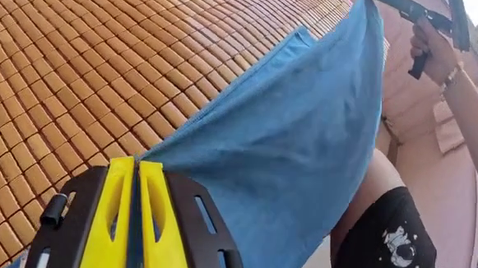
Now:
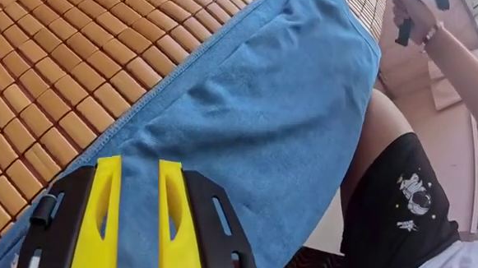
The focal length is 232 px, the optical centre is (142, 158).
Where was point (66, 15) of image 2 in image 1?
[85, 76]
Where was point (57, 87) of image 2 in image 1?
[73, 141]
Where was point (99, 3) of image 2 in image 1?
[115, 68]
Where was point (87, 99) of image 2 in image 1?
[97, 155]
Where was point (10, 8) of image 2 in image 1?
[37, 63]
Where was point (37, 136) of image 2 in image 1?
[53, 181]
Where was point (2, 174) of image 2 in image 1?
[20, 210]
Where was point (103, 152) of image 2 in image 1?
hidden
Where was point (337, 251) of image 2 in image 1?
out of view
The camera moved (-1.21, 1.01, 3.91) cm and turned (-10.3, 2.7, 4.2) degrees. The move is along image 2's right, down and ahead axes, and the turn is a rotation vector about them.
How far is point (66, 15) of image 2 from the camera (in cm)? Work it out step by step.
In image 1: (85, 76)
Lens distortion: too large to triangulate
Estimated depth ≈ 22.6 cm
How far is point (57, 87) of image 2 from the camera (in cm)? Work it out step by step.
In image 1: (73, 141)
Lens distortion: too large to triangulate
Estimated depth ≈ 20.7 cm
